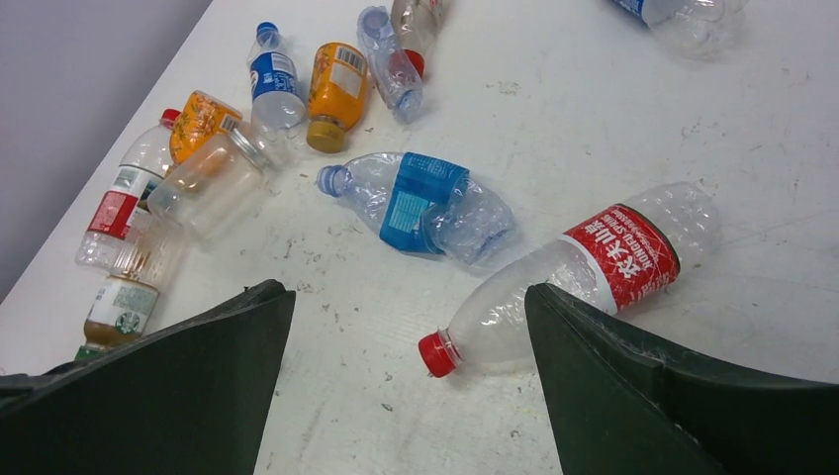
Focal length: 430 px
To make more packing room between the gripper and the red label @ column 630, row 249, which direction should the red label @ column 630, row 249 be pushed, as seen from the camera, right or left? right
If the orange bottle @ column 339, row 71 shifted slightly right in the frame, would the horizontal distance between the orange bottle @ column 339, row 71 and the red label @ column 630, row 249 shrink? yes
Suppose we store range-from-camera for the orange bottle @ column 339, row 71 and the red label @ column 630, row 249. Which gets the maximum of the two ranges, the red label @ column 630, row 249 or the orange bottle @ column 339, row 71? the orange bottle
